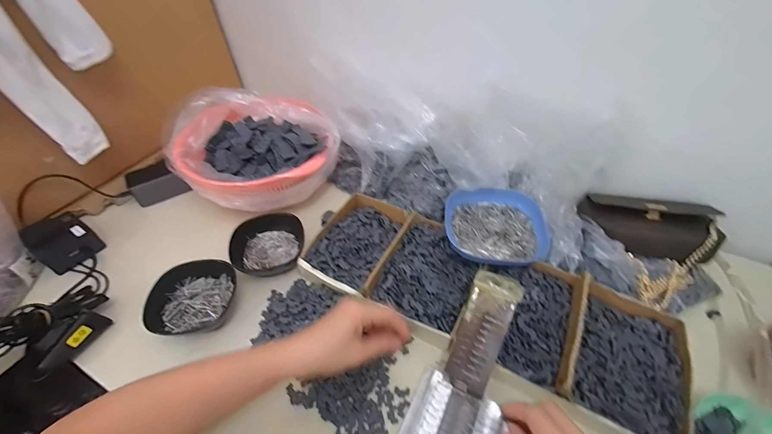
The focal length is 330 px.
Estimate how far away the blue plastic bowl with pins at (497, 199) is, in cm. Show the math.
Edges: (444, 226), (547, 227)
Actual size ~ 15.6 cm
Apparent size = sqrt((547 - 444)**2 + (227 - 226)**2) = 103 px
Depth = focal length * actual size / apparent size = 330 * 15.6 / 103 = 50.0 cm
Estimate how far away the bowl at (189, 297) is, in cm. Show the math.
Edges: (147, 297), (234, 297)
Actual size ~ 12.1 cm
Apparent size = 234 - 147 = 87 px
Depth = focal length * actual size / apparent size = 330 * 12.1 / 87 = 45.9 cm
